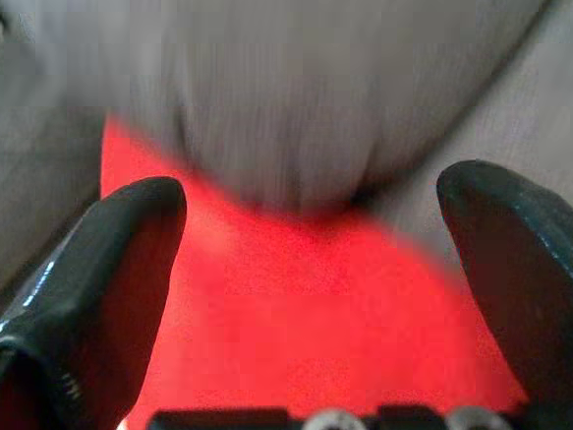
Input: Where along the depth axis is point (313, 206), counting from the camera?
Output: 14.2 centimetres
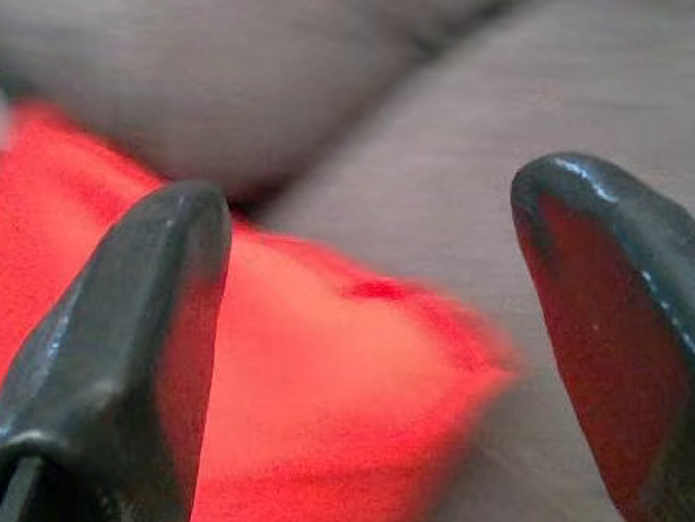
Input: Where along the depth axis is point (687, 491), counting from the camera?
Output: 6.7 centimetres
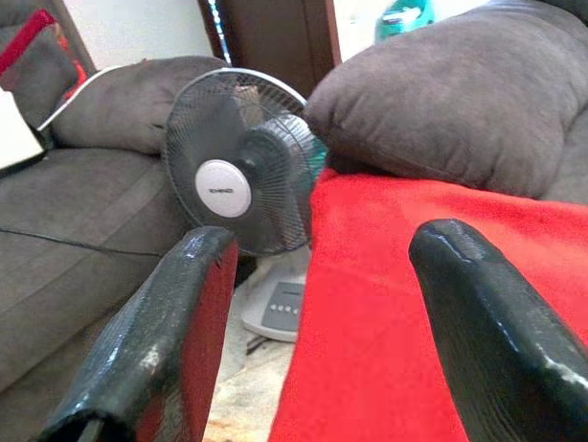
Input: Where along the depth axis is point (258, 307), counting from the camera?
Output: 92.3 centimetres
